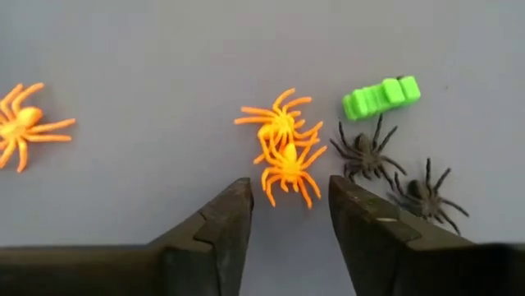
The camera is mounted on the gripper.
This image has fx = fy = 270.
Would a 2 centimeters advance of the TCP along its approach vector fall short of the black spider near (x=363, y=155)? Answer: no
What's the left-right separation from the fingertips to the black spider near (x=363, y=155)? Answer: right by 32 millimeters
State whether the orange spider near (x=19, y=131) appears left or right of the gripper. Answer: left
